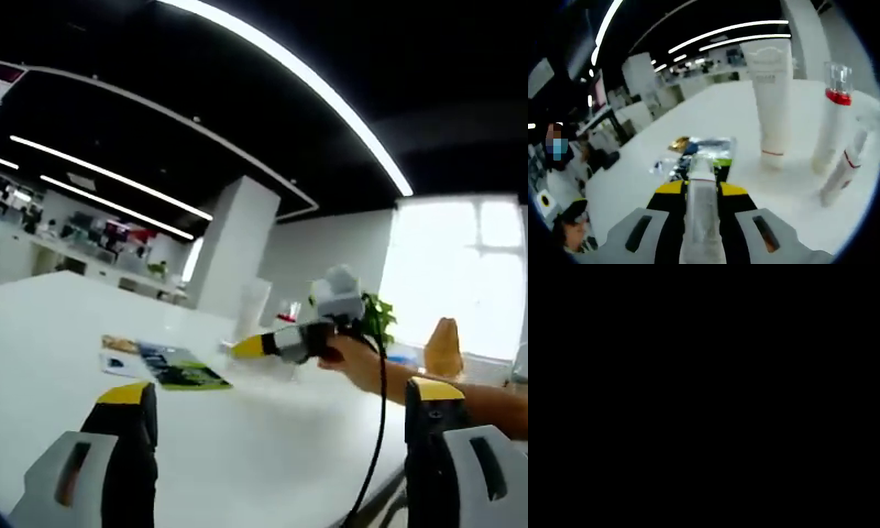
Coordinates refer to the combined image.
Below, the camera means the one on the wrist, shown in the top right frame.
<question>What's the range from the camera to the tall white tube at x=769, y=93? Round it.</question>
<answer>About 0.11 meters.</answer>
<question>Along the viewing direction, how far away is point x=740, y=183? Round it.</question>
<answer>Approximately 0.17 meters.</answer>
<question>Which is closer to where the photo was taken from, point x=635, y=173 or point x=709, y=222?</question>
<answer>That would be point x=709, y=222.</answer>
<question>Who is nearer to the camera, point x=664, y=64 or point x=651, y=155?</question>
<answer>point x=651, y=155</answer>
